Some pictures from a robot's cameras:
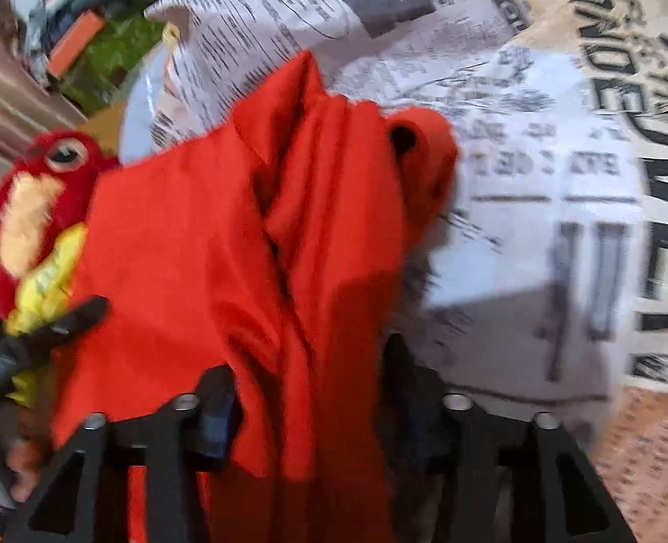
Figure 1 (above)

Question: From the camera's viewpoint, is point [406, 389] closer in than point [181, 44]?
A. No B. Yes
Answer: B.

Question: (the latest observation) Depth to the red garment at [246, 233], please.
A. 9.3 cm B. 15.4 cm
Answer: A.

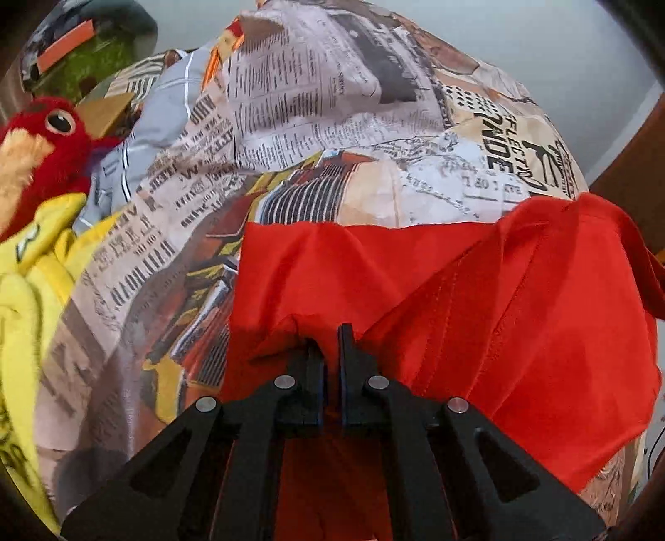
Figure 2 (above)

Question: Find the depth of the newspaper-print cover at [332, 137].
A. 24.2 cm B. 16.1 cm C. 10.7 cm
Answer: A.

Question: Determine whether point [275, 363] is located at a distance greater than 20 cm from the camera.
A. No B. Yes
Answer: A.

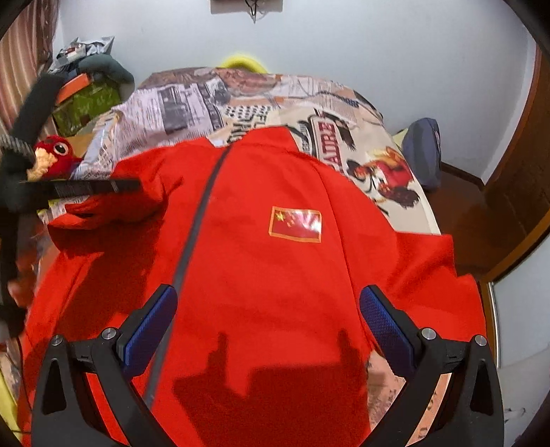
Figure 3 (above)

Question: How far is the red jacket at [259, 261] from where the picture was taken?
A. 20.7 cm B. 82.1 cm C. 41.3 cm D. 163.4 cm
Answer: A.

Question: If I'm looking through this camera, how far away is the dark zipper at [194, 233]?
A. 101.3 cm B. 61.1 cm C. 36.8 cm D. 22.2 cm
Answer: D.

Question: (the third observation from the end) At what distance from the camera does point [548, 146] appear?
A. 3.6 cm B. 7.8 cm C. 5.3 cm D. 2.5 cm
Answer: B.

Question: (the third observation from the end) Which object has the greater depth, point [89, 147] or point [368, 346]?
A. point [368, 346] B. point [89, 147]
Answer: B.

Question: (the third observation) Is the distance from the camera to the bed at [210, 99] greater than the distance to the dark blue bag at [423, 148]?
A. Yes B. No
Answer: B.

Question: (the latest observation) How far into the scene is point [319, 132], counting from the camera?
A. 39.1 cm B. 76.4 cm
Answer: A.

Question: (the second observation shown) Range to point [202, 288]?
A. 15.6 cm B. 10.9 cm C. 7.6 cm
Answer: A.

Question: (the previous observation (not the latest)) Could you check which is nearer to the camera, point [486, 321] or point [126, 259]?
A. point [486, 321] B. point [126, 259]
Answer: A.

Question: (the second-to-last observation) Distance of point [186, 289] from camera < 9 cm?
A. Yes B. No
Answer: B.

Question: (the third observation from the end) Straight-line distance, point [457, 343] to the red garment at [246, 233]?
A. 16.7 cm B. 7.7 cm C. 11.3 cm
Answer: B.

